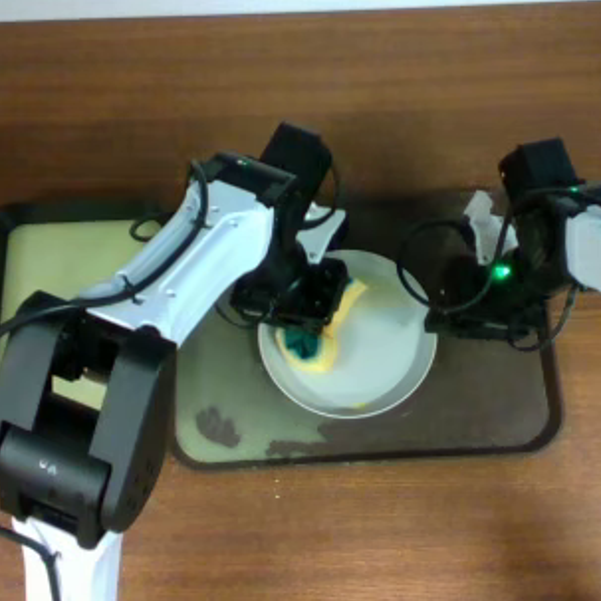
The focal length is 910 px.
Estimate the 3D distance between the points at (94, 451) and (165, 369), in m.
0.06
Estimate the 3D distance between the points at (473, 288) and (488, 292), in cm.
1.5
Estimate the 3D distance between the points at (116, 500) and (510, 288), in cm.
42.9
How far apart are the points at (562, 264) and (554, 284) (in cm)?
7.8
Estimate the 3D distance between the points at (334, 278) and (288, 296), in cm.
5.0
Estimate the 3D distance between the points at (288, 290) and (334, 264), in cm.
6.1
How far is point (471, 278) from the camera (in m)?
0.84
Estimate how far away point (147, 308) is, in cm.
53.1
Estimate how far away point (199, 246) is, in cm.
58.8
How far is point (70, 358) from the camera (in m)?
0.54
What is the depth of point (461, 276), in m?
0.83
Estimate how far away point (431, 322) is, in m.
0.91
